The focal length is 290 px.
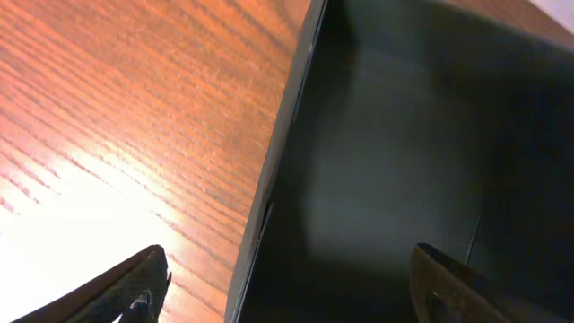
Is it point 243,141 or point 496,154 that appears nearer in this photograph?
point 243,141

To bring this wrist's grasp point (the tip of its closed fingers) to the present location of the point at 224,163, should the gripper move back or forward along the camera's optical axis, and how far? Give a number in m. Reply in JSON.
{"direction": "forward", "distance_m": 0.116}

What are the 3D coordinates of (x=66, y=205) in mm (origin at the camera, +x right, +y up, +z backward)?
(-151, -31, -200)

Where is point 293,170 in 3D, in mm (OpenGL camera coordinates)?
(7, -7, -216)

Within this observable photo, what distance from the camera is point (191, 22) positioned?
20.3 cm

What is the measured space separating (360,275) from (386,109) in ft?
0.427

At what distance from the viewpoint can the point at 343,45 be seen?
21.6 centimetres

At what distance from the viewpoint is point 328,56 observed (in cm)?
21.5

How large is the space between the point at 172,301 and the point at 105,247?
6.2 cm

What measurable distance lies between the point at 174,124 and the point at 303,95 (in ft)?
0.311

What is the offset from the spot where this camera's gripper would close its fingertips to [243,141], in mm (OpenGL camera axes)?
(-29, 48, -117)

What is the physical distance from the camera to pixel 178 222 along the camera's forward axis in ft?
0.687

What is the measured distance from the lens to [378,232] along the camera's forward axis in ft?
0.744

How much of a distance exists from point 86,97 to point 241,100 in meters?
0.106

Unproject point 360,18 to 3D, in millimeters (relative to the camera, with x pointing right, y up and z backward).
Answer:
(54, 100, -205)

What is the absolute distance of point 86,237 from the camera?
20.3 cm

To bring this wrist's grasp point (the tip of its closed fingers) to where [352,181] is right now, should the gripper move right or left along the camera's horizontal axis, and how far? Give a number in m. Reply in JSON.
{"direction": "right", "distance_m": 0.052}

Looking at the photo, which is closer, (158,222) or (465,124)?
(158,222)

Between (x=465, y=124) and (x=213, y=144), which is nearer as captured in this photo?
(x=213, y=144)

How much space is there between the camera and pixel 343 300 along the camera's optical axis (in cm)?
22.6

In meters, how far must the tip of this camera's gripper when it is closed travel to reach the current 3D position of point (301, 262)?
0.133

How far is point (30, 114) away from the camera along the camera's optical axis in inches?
7.66

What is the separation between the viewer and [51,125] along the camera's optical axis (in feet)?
0.645

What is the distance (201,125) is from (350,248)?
145 mm

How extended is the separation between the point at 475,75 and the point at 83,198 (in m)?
0.299
